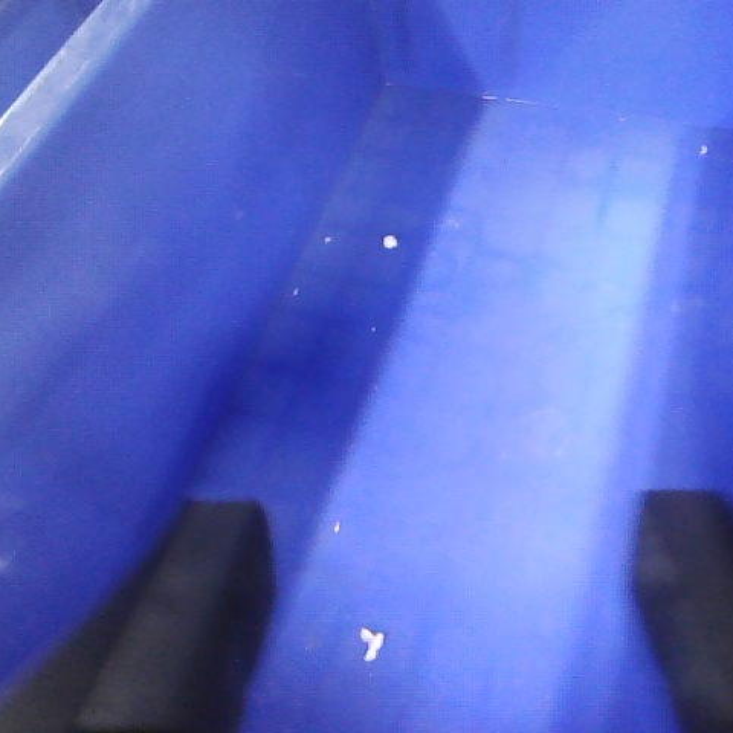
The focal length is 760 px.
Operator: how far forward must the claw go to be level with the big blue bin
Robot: 284 millimeters ahead.
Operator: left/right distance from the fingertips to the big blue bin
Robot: Best guess: 1 millimeter to the left.
